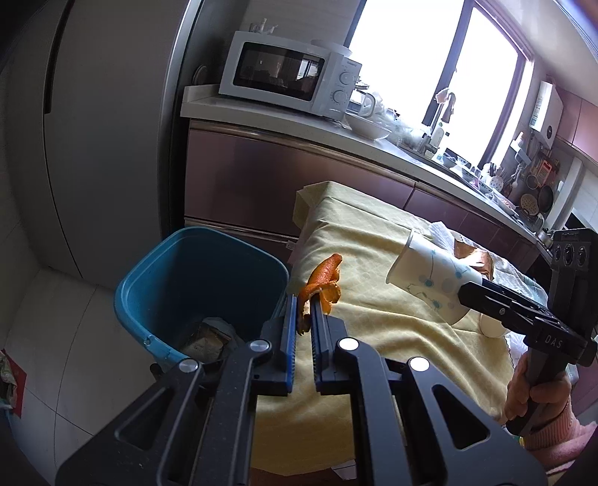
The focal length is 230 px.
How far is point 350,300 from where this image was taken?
0.235m

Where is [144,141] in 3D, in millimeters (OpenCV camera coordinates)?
(-384, -245, 427)

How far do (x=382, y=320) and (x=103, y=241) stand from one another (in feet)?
2.833

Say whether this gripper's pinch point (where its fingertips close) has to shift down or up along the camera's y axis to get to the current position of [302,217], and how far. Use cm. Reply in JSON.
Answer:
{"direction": "up", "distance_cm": 9.6}

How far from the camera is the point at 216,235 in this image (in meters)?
0.327

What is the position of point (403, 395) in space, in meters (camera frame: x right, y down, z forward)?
(0.035, 0.052, 0.060)

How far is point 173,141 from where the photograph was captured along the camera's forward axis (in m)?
0.519

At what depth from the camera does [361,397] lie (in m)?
0.053

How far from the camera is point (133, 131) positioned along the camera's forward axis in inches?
15.84

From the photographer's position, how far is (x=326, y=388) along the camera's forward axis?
6.6 centimetres

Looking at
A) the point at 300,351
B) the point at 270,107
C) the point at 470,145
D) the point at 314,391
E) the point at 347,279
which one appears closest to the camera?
the point at 314,391

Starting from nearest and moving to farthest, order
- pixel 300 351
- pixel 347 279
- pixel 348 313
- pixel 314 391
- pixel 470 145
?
pixel 314 391
pixel 300 351
pixel 348 313
pixel 347 279
pixel 470 145

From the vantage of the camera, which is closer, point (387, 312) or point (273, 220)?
point (387, 312)

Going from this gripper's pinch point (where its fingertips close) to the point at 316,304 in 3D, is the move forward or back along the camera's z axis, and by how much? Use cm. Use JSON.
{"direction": "back", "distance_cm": 2.3}

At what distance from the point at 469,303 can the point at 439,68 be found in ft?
5.113

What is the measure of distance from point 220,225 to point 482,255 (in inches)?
28.55

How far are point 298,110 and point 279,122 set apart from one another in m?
0.276

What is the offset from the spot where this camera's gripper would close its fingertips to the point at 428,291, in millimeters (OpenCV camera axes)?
(98, 3, 25)

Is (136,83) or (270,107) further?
(270,107)

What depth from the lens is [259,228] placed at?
738mm

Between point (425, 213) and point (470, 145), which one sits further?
point (470, 145)

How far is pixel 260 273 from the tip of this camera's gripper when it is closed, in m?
0.214

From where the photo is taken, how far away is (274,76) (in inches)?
23.96

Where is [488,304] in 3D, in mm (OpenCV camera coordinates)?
(137, 45, 122)

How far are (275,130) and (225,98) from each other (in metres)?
0.269

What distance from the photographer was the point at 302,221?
57.3 cm

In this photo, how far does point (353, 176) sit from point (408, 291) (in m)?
0.542
